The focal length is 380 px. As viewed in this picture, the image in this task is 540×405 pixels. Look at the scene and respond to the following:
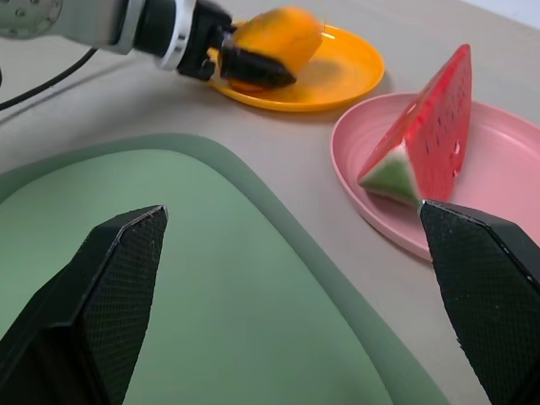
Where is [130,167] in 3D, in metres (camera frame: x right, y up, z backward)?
(-0.104, 0.026, -0.276)

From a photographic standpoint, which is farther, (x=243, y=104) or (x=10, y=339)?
(x=243, y=104)

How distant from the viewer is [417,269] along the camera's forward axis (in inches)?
9.15

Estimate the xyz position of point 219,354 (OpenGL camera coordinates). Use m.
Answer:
(-0.025, -0.075, -0.187)

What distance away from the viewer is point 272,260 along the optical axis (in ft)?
0.746

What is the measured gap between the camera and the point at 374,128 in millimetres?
319

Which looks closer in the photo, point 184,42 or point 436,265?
point 436,265

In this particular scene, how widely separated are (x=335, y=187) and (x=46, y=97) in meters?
0.278

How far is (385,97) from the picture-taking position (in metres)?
0.333

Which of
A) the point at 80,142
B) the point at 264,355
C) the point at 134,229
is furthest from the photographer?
the point at 80,142

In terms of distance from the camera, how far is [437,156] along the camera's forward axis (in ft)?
0.777

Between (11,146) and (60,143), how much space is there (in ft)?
0.124

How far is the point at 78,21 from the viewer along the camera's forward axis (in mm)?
255

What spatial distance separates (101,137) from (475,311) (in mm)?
298

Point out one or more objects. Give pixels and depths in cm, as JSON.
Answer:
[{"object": "mango", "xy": [278, 34], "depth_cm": 32.5}]

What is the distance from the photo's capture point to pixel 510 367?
69mm

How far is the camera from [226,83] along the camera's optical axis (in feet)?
1.126

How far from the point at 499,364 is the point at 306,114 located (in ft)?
0.957
